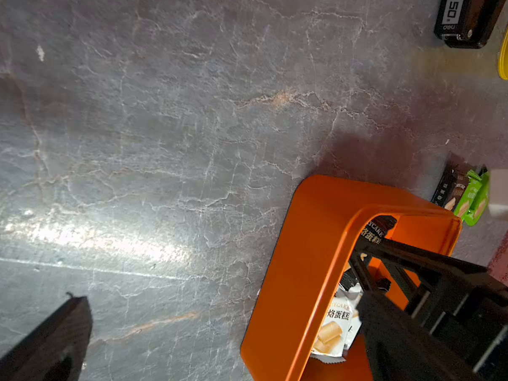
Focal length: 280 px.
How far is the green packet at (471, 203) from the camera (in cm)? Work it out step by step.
True span: about 7.2 cm
Edges: (465, 221), (483, 173)
Span in pixels = sqrt((483 - 465)^2 + (221 - 173)^2) = 51 px
Distance from the camera = focal length * true span / span in pixels = 280 * 7.2 / 51 = 39.5 cm
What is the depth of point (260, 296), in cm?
25.0
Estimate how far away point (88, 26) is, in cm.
13.1
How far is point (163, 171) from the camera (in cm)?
17.2
